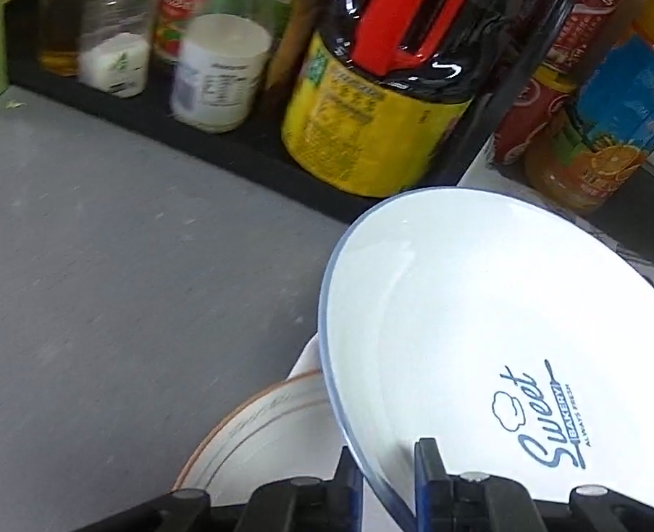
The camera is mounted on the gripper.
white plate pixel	(512,365)
